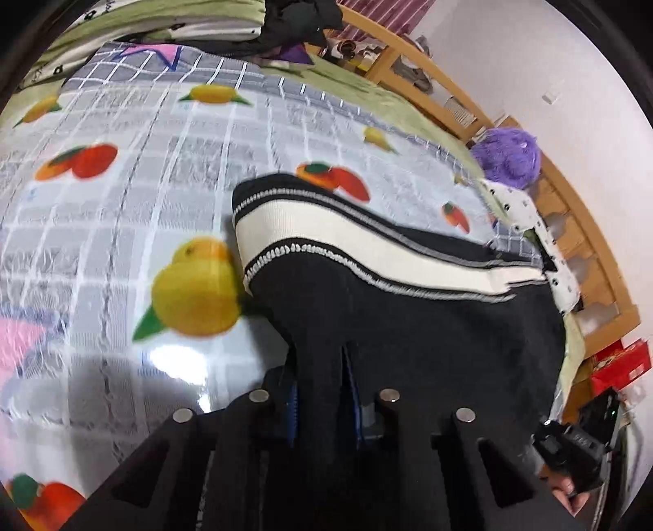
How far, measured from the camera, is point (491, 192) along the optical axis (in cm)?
81.8

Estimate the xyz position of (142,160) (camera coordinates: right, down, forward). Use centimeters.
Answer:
(-13.7, -9.4, 13.8)

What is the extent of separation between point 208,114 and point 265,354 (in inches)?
9.19

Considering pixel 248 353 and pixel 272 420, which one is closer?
pixel 272 420

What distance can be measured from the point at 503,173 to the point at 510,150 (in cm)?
13.2

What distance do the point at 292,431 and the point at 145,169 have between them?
0.19 metres

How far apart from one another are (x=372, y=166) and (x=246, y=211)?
21.9cm

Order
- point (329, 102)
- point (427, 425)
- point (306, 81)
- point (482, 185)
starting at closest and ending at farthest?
point (427, 425)
point (329, 102)
point (306, 81)
point (482, 185)

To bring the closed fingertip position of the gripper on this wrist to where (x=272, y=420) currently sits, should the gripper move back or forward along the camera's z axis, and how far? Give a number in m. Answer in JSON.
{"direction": "back", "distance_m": 0.060}

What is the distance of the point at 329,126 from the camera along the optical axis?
28.2 centimetres

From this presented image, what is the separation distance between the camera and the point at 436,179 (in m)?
0.39

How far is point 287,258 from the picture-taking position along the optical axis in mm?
111

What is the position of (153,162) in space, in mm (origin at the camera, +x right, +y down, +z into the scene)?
(-128, -92, 142)

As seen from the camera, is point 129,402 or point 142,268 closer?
point 129,402

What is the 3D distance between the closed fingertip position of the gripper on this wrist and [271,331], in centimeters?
2.9

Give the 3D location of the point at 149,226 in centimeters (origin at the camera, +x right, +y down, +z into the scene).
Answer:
(-10.5, -3.5, 12.3)

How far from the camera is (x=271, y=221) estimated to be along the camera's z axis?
119 mm

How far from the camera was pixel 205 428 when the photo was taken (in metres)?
0.06

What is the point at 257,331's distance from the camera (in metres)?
0.13

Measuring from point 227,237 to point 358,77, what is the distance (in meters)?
0.87

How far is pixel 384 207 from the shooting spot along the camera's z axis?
0.25 metres

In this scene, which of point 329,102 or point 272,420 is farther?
point 329,102

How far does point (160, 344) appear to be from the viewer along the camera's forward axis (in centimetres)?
9.9

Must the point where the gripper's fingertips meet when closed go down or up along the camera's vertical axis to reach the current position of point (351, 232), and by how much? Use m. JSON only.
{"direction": "up", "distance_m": 0.065}

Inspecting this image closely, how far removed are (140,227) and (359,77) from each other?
91.1 cm

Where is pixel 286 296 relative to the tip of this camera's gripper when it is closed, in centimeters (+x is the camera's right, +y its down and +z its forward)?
(-1.5, -2.9, -2.4)

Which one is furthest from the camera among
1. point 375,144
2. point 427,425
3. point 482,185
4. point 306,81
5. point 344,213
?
point 482,185
